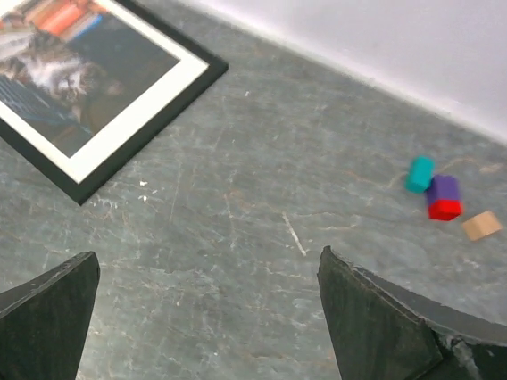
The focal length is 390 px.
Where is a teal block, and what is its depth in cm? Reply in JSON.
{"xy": [419, 174], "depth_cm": 56.5}
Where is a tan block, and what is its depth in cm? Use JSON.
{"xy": [481, 226], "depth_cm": 53.6}
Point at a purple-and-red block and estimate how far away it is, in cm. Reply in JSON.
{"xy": [444, 197], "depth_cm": 54.4}
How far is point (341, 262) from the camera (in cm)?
12.5
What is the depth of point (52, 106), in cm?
61.3
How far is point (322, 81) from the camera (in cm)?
65.5
